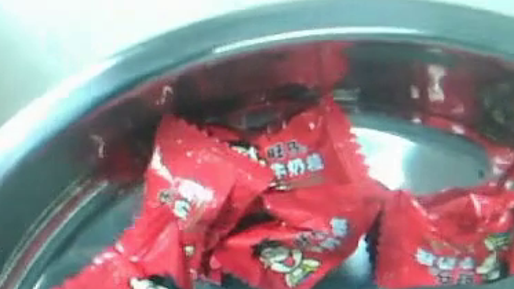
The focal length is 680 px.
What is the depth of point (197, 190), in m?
0.16
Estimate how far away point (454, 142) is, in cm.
17.3
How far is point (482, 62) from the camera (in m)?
0.14
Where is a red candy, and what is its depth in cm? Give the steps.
Location: (452, 236)
Opposite edges: (456, 188), (463, 283)
Size in the image = sqrt((463 - 456)^2 + (283 - 188)^2) = 95 px
True size ≈ 2.4 cm
Distance = focal length * true size / size in the image = 680 * 2.4 / 95 = 17.2 cm
